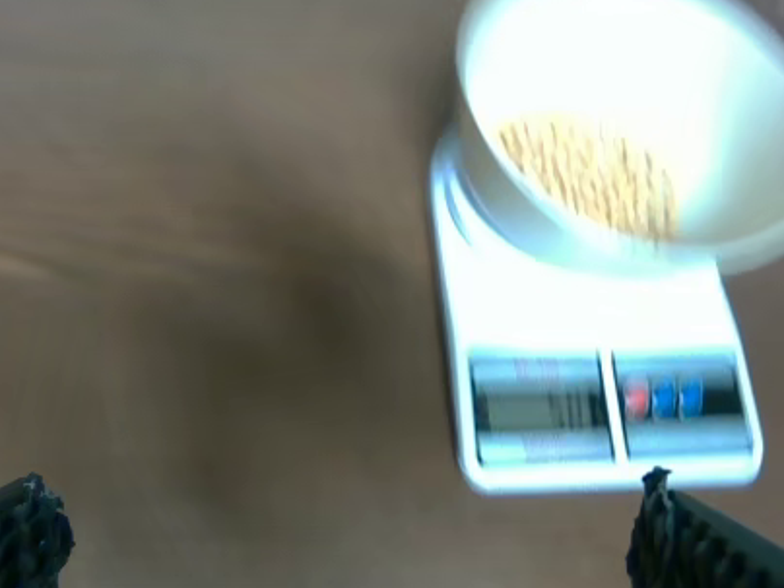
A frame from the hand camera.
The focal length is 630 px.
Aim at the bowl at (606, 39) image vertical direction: up
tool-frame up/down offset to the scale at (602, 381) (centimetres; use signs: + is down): +9
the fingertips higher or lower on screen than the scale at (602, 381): lower
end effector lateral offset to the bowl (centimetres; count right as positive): +13
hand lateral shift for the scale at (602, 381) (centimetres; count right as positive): +12
